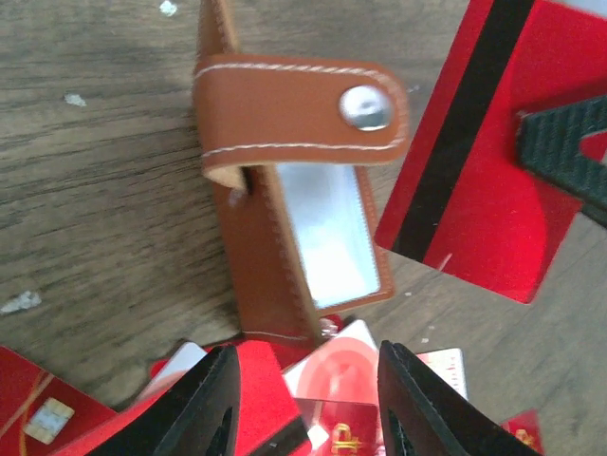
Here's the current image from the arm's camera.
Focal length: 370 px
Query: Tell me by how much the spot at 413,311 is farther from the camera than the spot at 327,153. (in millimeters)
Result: 140
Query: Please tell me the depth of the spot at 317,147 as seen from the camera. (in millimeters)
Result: 66
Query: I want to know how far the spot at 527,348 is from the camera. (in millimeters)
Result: 255
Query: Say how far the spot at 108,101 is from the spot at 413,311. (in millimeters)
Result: 178
